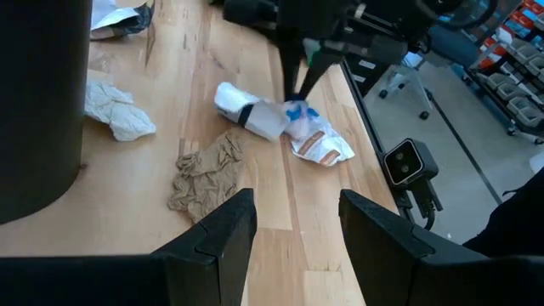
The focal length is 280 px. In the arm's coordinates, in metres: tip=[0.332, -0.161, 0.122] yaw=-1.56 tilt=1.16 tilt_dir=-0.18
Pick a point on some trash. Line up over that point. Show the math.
Trash: at (110, 109)
Where the gripper would land: (219, 295)
Error right in the image: about -0.116 m
Error up in the image: about 0.117 m
Image right, in the arm's axes = (cos(yaw), sin(yaw)) = (cos(-1.56), sin(-1.56)) = (0.011, -1.000)
Image up, in the arm's axes = (-sin(yaw), cos(yaw)) = (1.000, 0.011)
Move = error right * image right + error up * image up = -0.116 * (0.011, -1.000) + 0.117 * (1.000, 0.011) = (0.116, 0.117) m
Target = tip + move = (0.332, -0.161) + (0.116, 0.117) = (0.448, -0.044) m
Distance to move = sqrt(0.116^2 + 0.117^2) = 0.165 m
Lined up to begin with (within 0.02 m)? 0.165 >= 0.02, so no
